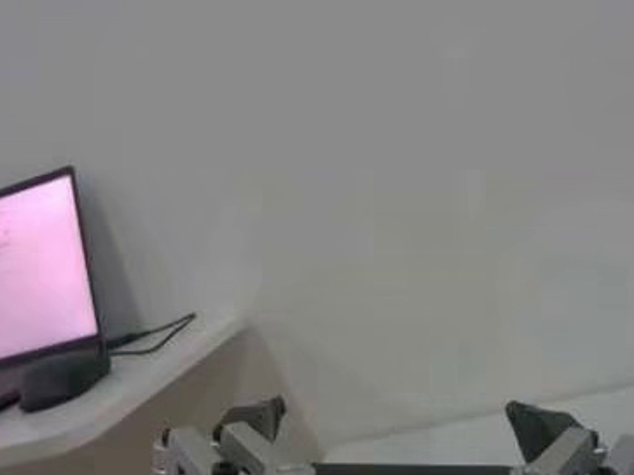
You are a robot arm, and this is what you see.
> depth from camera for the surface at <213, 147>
0.764 m
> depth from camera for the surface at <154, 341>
0.739 m
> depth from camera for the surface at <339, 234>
0.730 m
